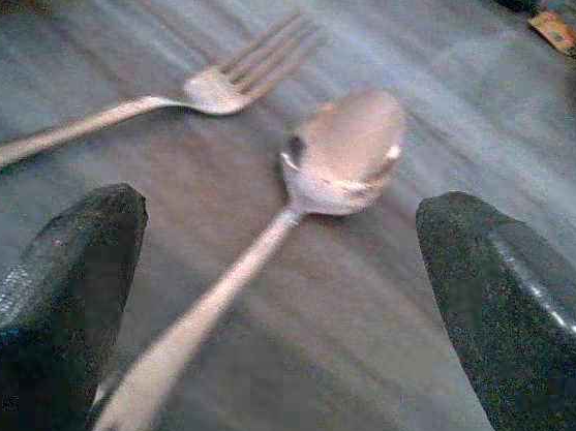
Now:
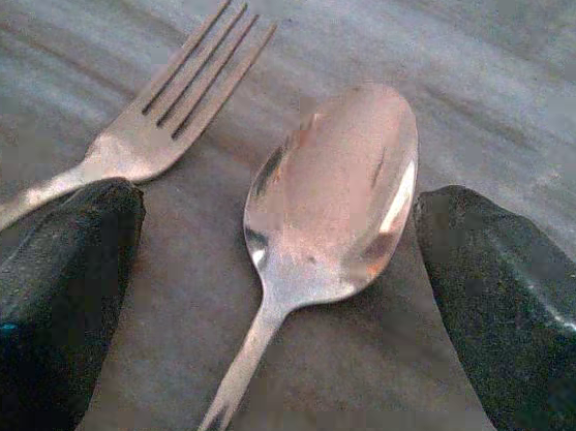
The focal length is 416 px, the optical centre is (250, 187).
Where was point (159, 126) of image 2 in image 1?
[229, 85]
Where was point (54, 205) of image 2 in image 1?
[157, 112]
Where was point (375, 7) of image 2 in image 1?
[386, 52]
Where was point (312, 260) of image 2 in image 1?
[327, 182]
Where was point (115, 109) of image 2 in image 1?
[198, 66]
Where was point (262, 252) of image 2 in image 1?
[290, 173]
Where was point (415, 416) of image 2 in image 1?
[368, 290]
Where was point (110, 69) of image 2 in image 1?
[197, 40]
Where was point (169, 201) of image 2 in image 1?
[231, 131]
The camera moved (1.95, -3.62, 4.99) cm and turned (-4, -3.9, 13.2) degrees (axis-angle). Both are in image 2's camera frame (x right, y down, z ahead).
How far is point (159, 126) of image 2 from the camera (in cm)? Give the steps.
Match in image 1: (229, 85)
Lens distortion: small
Without the rotation = (229, 85) rotated by (4, 3.9, -13.2) degrees = (230, 59)
Disparity in x = 230 - 159 = 71 px
Pixels from centre = 230 - 250 = -20 px
Depth = (focal length * move right - pixels from centre * move ahead) / disparity = (416 * 1.95 - (-20) * 4.99) / 71 = (811.2 - (-99.8)) / 71 = 911 / 71 = 12.8 cm
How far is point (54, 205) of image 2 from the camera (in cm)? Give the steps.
Match in image 1: (157, 112)
Lens distortion: small
Without the rotation = (157, 112) rotated by (4, 3.9, -13.2) degrees = (167, 103)
Disparity in x = 167 - 54 = 113 px
Pixels from centre = 167 - 250 = -83 px
Depth = (focal length * move right - pixels from centre * move ahead) / disparity = (416 * 1.95 - (-83) * 4.99) / 113 = (811.2 - (-414.17)) / 113 = 1225.37 / 113 = 10.8 cm
